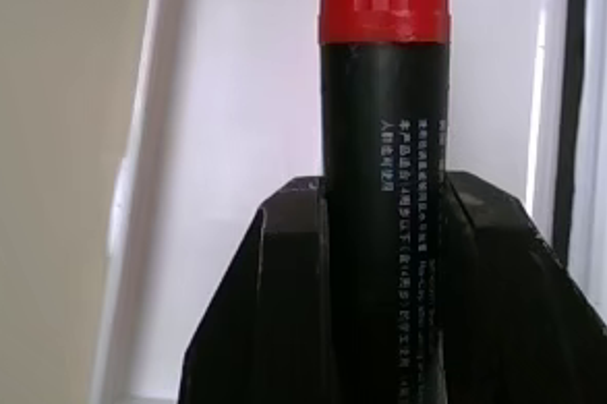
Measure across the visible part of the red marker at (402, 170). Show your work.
Physical span ≈ 1.5 cm
Endpoints: (326, 170), (444, 170)
Apparent span = 444 − 326 = 118 px
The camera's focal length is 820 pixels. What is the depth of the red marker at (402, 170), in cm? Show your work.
Depth = focal length × physical span ÷ apparent span = 820 × 1.5 ÷ 118 = 10.4 cm
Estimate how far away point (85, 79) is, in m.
0.161
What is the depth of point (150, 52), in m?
0.158
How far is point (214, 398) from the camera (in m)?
0.081
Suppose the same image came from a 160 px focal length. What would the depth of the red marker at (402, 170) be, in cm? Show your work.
Depth = focal length × physical span ÷ apparent span = 160 × 1.5 ÷ 118 = 2.0 cm
